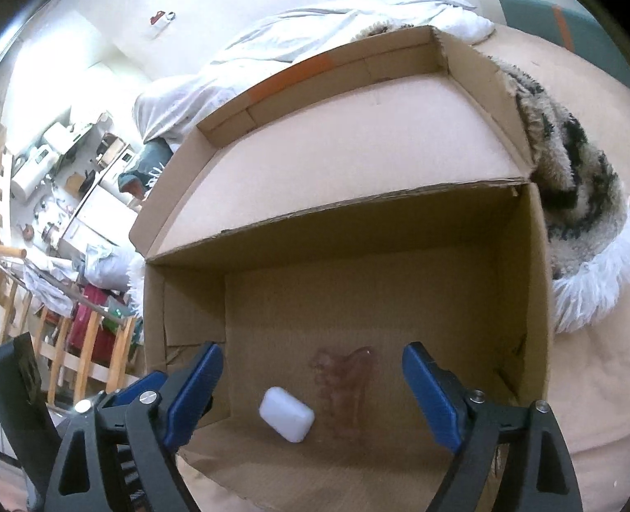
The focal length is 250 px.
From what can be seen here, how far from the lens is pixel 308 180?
13.0 cm

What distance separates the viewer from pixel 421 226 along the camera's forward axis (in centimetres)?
13.0

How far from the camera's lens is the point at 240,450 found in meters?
0.172

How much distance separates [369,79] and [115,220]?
2.773 meters

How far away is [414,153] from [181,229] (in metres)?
0.173

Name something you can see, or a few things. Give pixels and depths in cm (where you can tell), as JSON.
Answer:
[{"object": "fluffy black-and-white blanket", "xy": [571, 189]}, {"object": "wooden railing", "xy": [82, 362]}, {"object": "small white rounded case", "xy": [286, 420], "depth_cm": 19.1}, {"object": "open cardboard box", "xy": [539, 321]}]

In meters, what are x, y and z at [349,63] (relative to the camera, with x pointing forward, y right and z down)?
(0.185, 0.031, -0.181)

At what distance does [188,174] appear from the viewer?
253mm

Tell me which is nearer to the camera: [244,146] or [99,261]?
[244,146]

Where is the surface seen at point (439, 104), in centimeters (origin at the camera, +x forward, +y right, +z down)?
(12.4, 7.6, -9.7)

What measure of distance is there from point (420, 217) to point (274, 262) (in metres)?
0.138

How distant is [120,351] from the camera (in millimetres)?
1056

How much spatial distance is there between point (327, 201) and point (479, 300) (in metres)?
0.131

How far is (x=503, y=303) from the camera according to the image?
5.02 inches

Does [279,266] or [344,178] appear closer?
[344,178]

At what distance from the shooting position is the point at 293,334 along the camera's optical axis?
8.79 inches

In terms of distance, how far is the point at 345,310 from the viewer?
0.665 ft

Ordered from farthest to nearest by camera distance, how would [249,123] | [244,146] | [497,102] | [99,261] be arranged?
[99,261] > [249,123] > [244,146] > [497,102]
